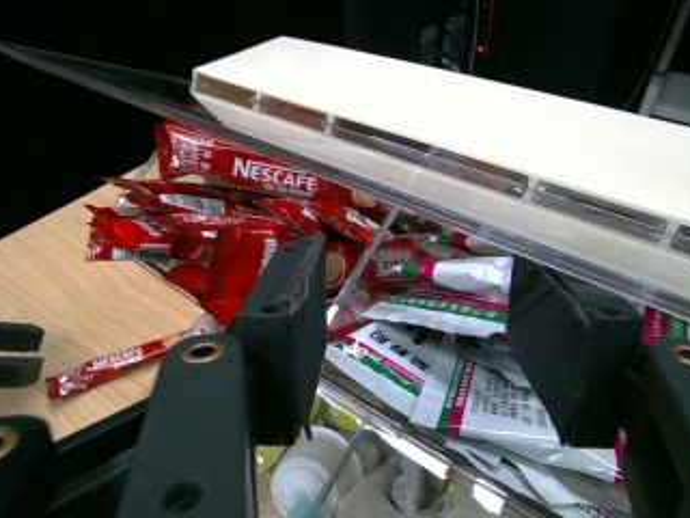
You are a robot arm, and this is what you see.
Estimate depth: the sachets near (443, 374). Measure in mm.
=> approx. 162 millimetres
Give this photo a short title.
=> Gripper Over Drink Sachets
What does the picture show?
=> A black gripper reaches towards a clear container holding red and white sachets on a wooden surface, with a lid tilted above it.
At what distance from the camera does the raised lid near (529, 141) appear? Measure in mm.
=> approx. 167 millimetres
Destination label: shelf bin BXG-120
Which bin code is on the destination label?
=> The destination bin code is BXG-120.
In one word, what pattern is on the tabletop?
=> Woodgrain
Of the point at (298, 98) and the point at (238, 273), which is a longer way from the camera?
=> the point at (298, 98)
